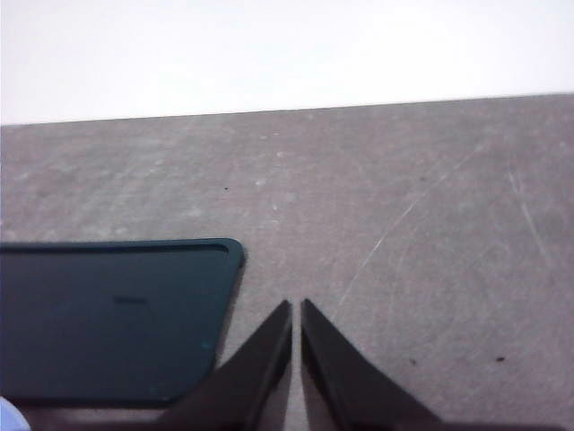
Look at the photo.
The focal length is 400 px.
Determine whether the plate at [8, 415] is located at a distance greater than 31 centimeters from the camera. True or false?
false

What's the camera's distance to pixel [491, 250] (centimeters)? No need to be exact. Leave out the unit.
34

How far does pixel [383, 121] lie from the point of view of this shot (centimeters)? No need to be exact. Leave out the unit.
63

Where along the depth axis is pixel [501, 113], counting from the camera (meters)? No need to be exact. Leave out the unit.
0.62

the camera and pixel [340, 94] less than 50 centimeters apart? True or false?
false

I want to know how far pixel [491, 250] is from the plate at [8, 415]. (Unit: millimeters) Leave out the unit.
358

